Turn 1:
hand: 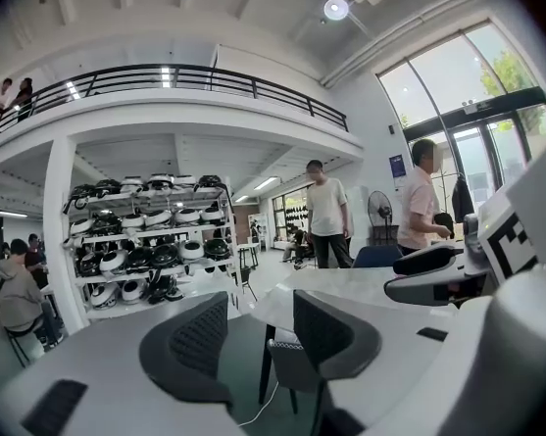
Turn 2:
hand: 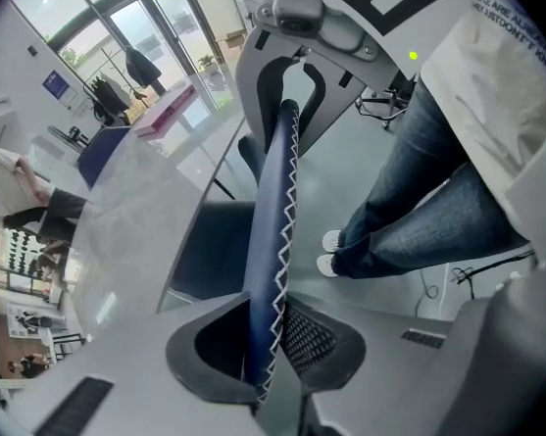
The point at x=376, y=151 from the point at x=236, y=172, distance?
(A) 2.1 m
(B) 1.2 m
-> (B) 1.2 m
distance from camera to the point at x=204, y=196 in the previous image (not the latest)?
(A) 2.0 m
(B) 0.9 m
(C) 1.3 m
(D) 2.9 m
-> (A) 2.0 m
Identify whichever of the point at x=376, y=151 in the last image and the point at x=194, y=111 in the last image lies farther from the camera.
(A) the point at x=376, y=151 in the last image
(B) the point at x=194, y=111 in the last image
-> (A) the point at x=376, y=151 in the last image
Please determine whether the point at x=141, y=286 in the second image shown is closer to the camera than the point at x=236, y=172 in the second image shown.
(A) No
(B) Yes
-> (B) Yes
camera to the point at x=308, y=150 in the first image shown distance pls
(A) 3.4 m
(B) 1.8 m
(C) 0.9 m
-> (A) 3.4 m
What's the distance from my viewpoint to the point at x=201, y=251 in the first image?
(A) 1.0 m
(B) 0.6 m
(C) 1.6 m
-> (C) 1.6 m
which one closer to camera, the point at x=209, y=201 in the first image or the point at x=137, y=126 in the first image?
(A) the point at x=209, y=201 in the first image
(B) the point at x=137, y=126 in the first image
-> (B) the point at x=137, y=126 in the first image
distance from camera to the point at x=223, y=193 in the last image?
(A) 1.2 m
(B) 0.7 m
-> (A) 1.2 m
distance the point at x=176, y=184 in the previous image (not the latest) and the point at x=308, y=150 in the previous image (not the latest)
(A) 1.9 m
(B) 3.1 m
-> (B) 3.1 m
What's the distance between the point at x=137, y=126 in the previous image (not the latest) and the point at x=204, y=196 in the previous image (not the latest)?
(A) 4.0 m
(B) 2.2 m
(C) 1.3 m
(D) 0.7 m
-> (C) 1.3 m
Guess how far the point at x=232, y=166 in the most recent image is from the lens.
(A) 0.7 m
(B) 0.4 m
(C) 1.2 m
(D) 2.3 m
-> (C) 1.2 m
